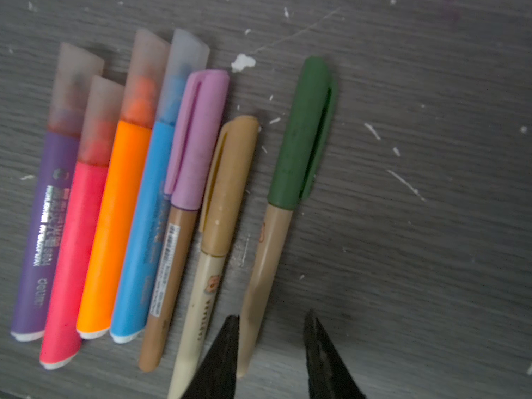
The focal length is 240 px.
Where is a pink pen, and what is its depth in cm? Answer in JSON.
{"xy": [200, 115], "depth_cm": 9.8}
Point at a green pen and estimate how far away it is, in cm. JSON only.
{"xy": [315, 99], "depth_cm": 9.6}
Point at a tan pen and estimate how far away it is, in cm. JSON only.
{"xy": [233, 158], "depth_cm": 9.9}
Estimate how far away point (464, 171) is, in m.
0.103
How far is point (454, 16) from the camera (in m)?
0.098
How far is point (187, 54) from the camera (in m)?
0.097
